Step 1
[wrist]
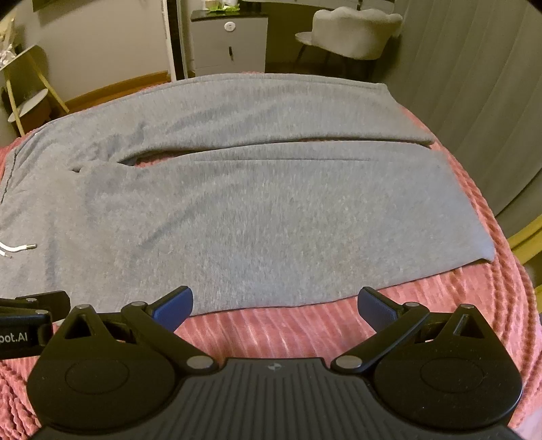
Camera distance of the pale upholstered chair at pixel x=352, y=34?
Around 92.0 centimetres.
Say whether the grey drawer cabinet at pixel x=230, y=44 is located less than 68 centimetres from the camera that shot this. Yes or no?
no
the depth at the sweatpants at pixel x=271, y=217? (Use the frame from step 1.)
That's 30.9 centimetres.
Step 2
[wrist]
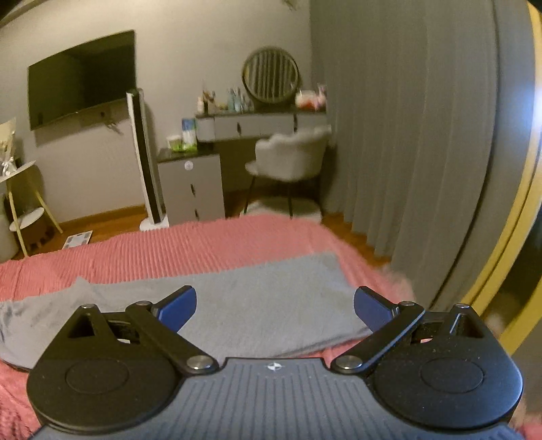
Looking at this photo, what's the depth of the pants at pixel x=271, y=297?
It's 51.6 centimetres away.
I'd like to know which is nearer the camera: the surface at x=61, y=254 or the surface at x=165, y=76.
That's the surface at x=61, y=254.
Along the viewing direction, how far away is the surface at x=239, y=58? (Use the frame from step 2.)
Approximately 153.6 centimetres.
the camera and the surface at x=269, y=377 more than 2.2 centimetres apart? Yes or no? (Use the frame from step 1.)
yes
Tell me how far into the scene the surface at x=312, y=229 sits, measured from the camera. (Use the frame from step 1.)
I'd say 30.7 centimetres.
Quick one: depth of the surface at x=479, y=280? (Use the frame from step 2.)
The surface at x=479, y=280 sits about 73.6 centimetres away.
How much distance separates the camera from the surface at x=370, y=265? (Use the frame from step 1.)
The depth is 28.4 centimetres.
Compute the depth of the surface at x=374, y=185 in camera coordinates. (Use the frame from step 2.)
It's about 132.1 centimetres away.
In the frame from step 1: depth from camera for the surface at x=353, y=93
About 48.6 centimetres.
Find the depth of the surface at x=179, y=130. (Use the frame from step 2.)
167.1 centimetres from the camera.
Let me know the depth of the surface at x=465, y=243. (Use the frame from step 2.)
It's roughly 80.0 centimetres from the lens.
